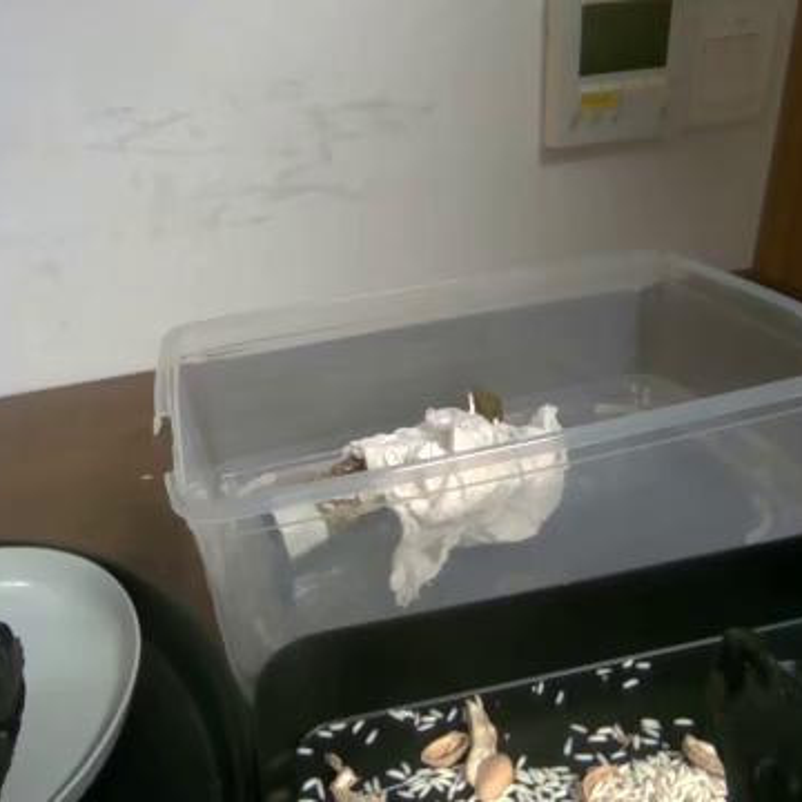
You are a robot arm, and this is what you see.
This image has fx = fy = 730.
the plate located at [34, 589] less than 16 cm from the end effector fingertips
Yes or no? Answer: No
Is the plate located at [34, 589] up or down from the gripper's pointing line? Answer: Down
